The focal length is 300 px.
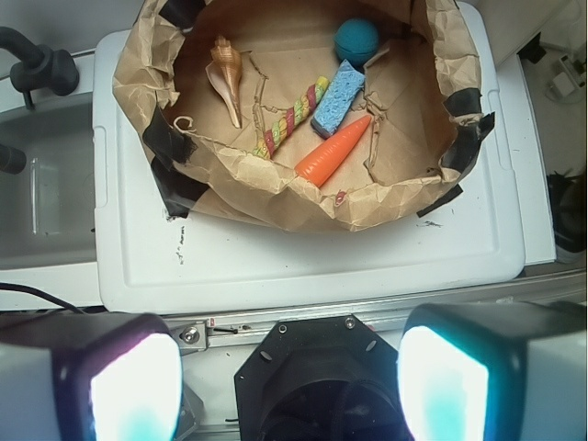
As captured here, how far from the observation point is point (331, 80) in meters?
0.316

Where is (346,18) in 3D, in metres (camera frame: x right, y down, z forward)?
(0.071, -0.216, 0.305)

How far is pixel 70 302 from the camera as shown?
0.327 meters

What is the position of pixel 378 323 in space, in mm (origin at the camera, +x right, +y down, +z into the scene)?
(99, 99, 301)

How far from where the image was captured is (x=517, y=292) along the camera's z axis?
30.3 centimetres

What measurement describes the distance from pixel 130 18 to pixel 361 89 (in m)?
0.271

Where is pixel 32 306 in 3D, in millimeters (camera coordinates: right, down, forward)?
(-284, 94, 326)

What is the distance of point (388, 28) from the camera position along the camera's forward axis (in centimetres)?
29.4

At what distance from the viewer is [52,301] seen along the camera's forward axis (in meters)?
0.323

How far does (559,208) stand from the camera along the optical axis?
309mm

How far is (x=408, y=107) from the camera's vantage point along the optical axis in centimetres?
29.5

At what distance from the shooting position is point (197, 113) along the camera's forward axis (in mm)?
323

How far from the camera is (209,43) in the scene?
0.323 m
